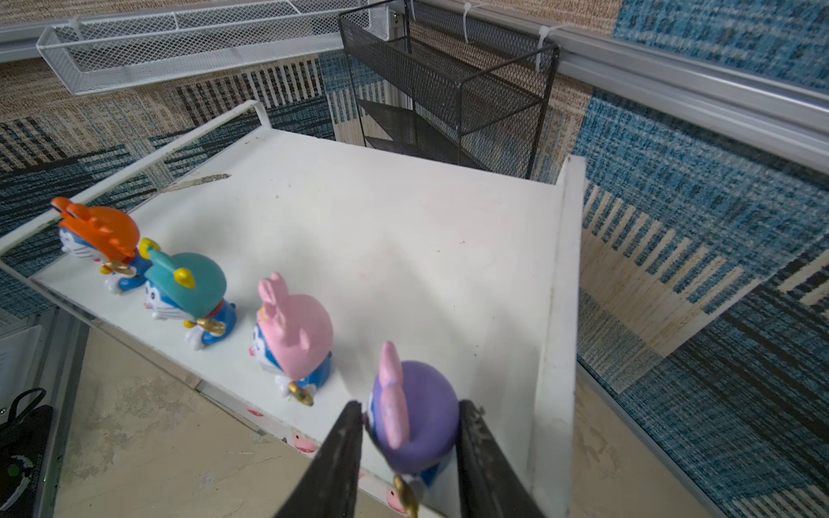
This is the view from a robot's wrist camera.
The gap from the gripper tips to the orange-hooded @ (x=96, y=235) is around 16.8 cm.
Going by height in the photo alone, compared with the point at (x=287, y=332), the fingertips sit lower.
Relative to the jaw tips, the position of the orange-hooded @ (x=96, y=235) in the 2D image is higher.
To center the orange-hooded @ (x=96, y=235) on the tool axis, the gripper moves 14.9 cm left and 3.2 cm up.
